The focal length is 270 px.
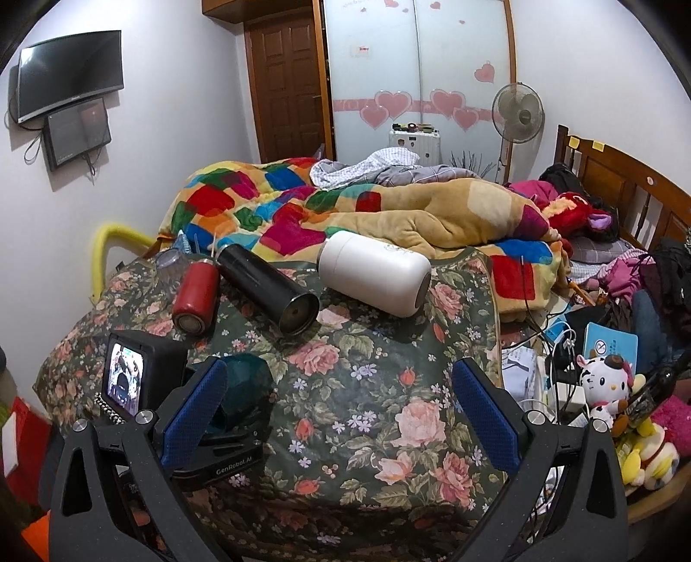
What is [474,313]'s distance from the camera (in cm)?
39.6

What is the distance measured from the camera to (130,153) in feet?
3.605

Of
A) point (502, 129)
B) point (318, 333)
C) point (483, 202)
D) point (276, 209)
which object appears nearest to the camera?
point (318, 333)

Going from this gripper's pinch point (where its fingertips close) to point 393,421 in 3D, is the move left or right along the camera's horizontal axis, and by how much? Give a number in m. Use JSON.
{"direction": "right", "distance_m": 0.056}

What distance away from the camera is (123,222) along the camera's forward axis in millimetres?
1157

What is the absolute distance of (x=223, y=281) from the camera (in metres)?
0.441

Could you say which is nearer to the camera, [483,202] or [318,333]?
[318,333]

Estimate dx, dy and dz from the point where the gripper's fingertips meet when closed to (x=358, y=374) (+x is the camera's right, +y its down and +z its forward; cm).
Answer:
(2.3, 6.3, 16.1)

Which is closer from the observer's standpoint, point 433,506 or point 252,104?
point 433,506

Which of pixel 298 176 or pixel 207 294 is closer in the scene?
pixel 207 294

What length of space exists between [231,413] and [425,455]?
184 mm

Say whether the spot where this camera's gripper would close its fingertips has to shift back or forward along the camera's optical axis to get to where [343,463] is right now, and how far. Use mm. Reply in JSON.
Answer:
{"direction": "forward", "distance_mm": 84}

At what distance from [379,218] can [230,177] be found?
608 millimetres

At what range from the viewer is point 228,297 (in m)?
0.407

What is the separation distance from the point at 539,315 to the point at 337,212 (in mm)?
658

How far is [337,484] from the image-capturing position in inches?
7.80

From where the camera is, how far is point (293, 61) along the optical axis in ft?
6.488

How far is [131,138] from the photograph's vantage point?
3.530ft

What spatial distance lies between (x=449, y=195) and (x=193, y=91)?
2185 mm

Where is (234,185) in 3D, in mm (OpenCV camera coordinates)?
(-381, -369, 887)

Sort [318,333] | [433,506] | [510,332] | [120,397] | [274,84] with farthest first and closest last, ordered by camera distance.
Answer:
[274,84], [510,332], [318,333], [433,506], [120,397]

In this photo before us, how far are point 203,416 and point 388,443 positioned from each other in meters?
0.202

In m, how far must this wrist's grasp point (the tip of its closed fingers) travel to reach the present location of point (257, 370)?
0.142

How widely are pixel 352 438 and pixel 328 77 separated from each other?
2.245 meters

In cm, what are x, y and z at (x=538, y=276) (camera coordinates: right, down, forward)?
(47.6, -2.3, 50.0)

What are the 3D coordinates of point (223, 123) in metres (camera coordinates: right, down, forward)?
(-1.090, -1.549, 2.043)

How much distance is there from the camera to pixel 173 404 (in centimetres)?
7.4
